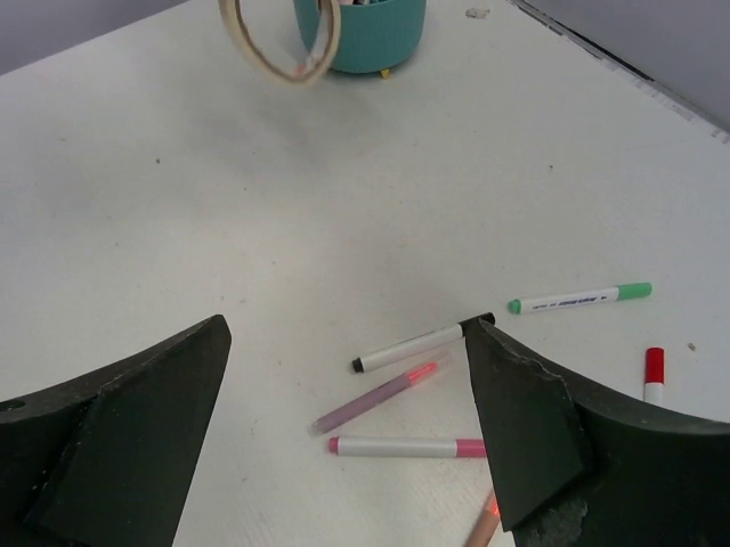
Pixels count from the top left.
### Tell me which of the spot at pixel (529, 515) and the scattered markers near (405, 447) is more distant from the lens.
The scattered markers near (405, 447) is more distant.

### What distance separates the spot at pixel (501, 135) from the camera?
Close to 47 cm.

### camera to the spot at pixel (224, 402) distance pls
I'd say 35 cm.

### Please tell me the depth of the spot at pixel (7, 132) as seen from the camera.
I'd estimate 50 cm.

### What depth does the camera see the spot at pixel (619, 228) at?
Maybe 42 cm.

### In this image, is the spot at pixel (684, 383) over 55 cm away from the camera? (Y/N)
N

